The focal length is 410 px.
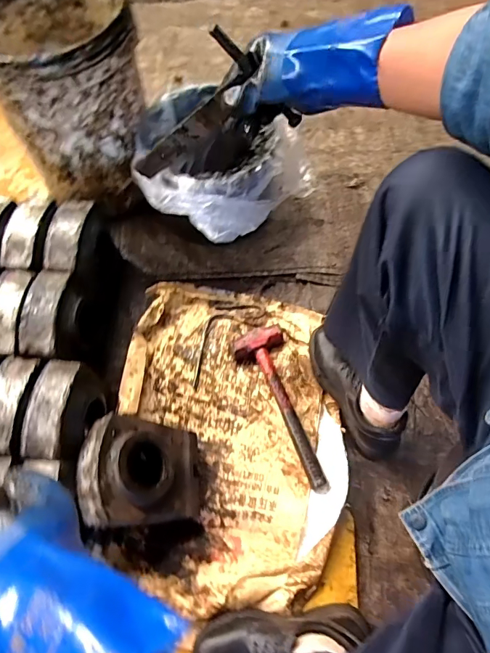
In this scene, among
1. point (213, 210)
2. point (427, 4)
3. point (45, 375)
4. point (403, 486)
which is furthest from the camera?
point (427, 4)

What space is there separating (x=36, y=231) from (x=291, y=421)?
0.572 m

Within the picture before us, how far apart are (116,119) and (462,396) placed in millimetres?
751

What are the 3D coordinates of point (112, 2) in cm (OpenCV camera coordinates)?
(-24.6, -59.0, 82.2)

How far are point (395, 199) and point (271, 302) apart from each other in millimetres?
457

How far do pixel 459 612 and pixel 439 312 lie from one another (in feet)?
0.909

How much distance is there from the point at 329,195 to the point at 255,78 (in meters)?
0.530

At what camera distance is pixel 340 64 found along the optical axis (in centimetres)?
44.1

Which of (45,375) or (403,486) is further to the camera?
(403,486)

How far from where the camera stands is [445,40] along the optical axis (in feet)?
1.215

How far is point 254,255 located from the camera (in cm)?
93.0

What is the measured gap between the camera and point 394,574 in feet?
2.071

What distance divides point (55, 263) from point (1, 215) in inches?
5.28

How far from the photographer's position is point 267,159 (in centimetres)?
80.4

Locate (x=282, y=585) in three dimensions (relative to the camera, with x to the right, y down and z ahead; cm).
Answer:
(6.0, 41.4, 60.3)

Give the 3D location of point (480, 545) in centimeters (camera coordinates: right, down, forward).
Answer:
(15.2, 14.2, 24.8)

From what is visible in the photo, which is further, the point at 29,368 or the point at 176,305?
the point at 176,305

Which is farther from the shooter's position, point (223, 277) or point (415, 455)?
point (223, 277)

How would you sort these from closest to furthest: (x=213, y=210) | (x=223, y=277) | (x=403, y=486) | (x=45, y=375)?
(x=45, y=375) → (x=403, y=486) → (x=213, y=210) → (x=223, y=277)

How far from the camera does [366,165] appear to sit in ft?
3.355

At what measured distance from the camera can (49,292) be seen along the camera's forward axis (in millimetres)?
681

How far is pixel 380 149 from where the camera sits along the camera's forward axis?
1036mm

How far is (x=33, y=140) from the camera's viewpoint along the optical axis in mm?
796
